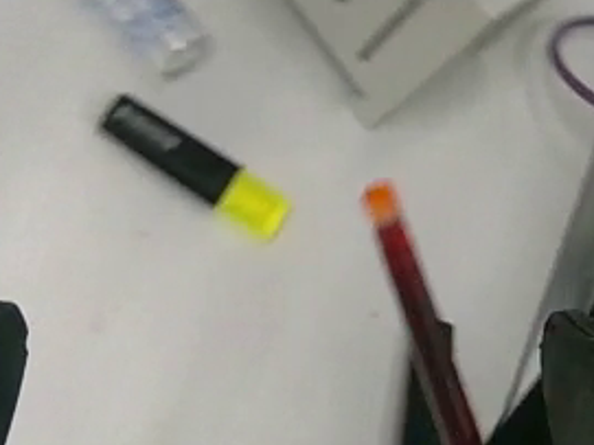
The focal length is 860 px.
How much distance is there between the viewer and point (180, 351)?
41.9cm

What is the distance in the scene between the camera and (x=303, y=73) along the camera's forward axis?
0.49m

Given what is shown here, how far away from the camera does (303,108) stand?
485 mm

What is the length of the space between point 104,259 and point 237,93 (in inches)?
4.78

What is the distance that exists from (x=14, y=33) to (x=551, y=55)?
34.0cm

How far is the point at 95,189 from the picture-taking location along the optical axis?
1.399 feet

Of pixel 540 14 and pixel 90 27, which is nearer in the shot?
pixel 90 27

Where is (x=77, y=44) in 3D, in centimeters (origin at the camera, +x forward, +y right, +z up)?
(44.6, -11.4, 9.2)

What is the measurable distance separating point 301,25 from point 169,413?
0.23 metres

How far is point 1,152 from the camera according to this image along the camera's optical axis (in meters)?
0.41

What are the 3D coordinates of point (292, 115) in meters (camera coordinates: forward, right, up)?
(0.482, -0.002, 0.060)

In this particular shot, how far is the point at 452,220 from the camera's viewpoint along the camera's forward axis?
501 millimetres

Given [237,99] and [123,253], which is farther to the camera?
[237,99]

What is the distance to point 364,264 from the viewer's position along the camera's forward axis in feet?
1.54

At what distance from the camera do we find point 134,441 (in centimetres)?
39.8

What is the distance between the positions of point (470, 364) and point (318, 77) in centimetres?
18.4

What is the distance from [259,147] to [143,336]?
0.12 metres

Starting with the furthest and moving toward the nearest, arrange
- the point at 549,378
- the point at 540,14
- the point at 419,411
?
1. the point at 540,14
2. the point at 419,411
3. the point at 549,378

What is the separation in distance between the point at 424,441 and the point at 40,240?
21.6 centimetres

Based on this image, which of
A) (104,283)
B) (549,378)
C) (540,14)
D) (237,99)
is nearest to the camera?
(549,378)

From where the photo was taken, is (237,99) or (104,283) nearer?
(104,283)

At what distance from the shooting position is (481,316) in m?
0.49

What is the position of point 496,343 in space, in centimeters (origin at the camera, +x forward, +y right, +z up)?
(48.7, 11.4, -6.9)
